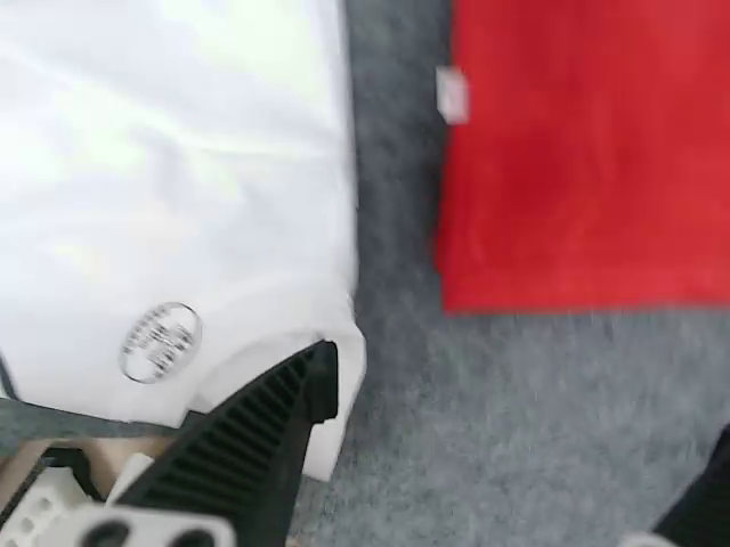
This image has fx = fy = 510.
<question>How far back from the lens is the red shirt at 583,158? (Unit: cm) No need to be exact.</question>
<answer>21 cm</answer>
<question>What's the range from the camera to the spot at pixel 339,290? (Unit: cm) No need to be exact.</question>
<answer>22 cm</answer>
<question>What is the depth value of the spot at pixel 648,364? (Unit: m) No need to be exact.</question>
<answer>0.26 m</answer>
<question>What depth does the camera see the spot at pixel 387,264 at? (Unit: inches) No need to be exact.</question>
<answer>9 in</answer>
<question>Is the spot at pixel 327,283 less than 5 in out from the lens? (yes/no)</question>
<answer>No</answer>
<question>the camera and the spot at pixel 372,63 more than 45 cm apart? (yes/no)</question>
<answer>No</answer>
